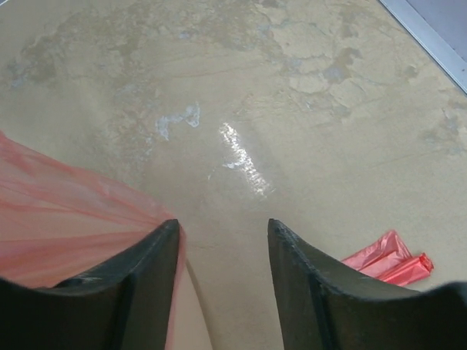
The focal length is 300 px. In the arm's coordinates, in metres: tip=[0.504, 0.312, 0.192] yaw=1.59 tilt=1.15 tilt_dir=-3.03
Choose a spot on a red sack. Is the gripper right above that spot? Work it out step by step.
Red sack: pixel (70, 206)
Going straight down, the gripper lands at: (257, 249)
Gap right in the picture: about -0.215 m
Gap up in the picture: about 0.050 m
Picture right, in the arm's axes = (cos(yaw), sin(yaw)) = (cos(1.59), sin(1.59)) = (-0.019, 1.000)
Picture up, in the arm's axes = (-sin(yaw), cos(yaw)) = (-1.000, -0.019)
Move = gap right * picture right + gap up * picture up = -0.215 * (-0.019, 1.000) + 0.050 * (-1.000, -0.019) = (-0.046, -0.216) m
Goal = tip + move = (0.504, 0.312) + (-0.046, -0.216) = (0.458, 0.096) m
Length of the move = sqrt((-0.046)^2 + (-0.216)^2) = 0.221 m
Lined up (within 0.02 m)? 0.221 >= 0.02, so no
